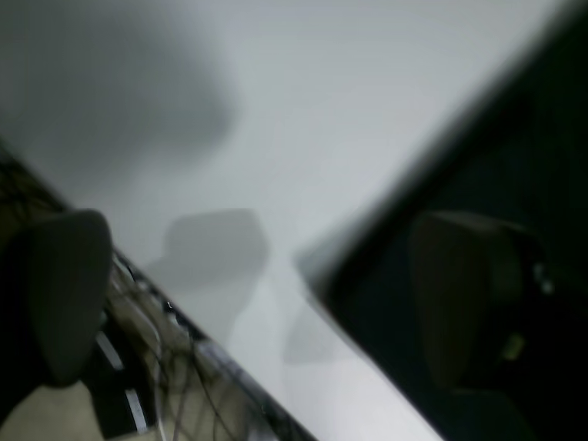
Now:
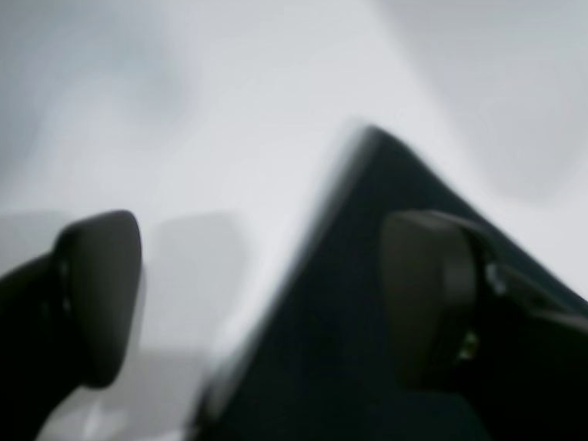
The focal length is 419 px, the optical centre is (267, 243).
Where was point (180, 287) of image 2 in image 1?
out of view
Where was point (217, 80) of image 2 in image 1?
out of view
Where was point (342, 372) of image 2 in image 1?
out of view
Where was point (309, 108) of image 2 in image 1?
out of view
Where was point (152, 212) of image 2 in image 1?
out of view
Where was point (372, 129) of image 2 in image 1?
out of view
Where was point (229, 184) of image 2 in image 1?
out of view
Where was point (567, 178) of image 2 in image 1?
out of view
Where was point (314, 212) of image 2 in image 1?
out of view
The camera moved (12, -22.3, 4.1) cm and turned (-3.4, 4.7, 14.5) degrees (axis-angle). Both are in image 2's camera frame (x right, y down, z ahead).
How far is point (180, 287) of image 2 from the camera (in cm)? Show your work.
Match in image 1: out of view, so can't triangulate
Depth ≈ 16.4 cm
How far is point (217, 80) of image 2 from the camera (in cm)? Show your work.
Match in image 1: out of view, so can't triangulate
Depth ≈ 17.2 cm
